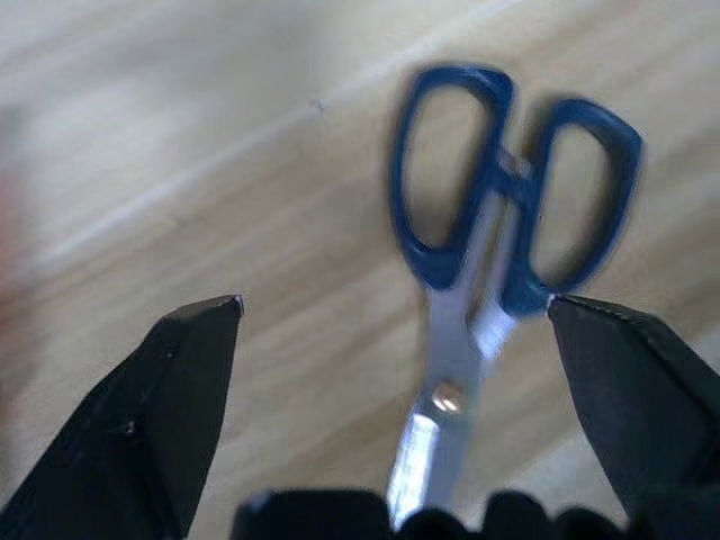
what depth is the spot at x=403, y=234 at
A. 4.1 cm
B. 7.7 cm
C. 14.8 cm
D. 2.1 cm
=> C.
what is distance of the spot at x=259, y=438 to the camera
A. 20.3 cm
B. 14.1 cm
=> B.
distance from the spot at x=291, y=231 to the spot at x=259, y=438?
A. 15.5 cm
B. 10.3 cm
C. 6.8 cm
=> C.
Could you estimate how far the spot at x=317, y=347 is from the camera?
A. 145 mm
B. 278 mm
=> A.
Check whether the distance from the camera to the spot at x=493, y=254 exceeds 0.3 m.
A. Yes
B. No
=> B.
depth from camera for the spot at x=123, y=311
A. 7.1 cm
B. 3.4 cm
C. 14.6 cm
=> C.
